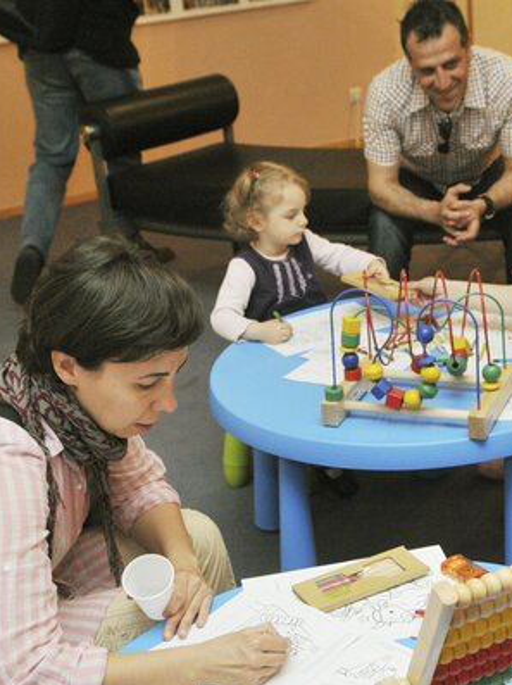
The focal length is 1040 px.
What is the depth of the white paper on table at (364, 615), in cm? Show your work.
Opposite edges: (244, 590), (444, 554)
Physical size: about 31.3 cm
Size in the image = sqrt((444 - 244)^2 + (590 - 554)^2) = 203 px
Distance = focal length * physical size / size in the image = 1040 * 31.3 / 203 = 160.4 cm
